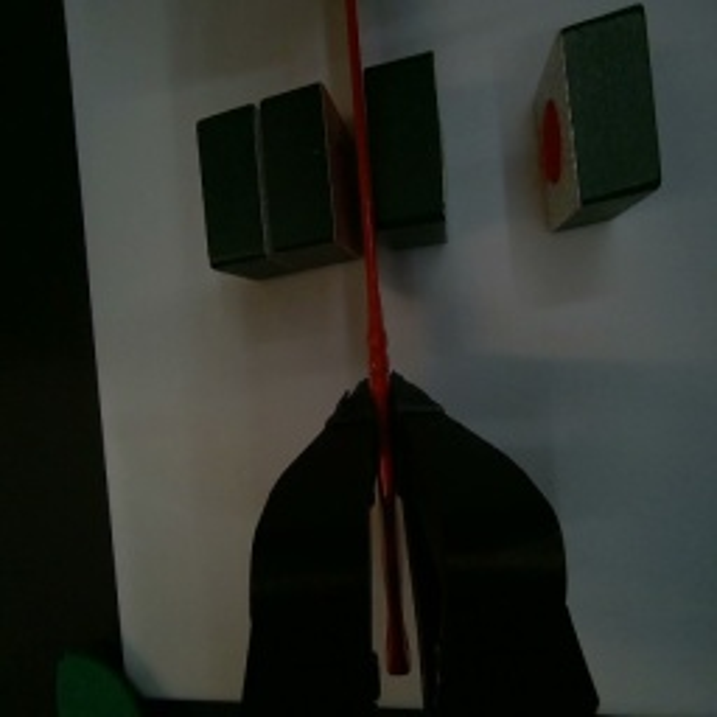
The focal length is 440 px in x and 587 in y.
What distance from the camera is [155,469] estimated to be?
0.635ft

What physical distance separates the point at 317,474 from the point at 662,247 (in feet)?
0.45

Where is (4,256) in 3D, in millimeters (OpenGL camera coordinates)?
(-169, 36, -205)

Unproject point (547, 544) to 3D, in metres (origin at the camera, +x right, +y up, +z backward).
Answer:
(0.031, -0.023, -0.072)

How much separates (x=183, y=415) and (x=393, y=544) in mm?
117

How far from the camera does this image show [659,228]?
0.15m

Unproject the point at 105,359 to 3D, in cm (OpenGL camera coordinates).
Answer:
(-11.6, 0.0, -19.6)

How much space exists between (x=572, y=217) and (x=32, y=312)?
0.755ft

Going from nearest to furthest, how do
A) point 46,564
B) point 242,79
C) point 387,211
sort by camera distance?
point 387,211, point 242,79, point 46,564

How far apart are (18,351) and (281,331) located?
13.3 centimetres

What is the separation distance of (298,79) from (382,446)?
0.393 feet

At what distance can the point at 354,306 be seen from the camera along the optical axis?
17.2 centimetres

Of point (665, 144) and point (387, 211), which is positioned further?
point (665, 144)

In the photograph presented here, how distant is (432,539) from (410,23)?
14.5 cm

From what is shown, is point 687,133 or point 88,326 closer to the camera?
point 687,133

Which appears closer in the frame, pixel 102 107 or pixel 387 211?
pixel 387 211

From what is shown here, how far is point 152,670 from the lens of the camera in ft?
0.65

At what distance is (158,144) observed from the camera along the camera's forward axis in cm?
18.6

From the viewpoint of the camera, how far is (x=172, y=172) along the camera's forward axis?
0.18 m

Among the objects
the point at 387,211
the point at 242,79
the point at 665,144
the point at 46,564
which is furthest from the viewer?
the point at 46,564

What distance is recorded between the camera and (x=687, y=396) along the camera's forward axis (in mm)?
150

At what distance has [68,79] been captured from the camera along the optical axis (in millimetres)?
194

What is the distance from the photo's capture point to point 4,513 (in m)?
0.21
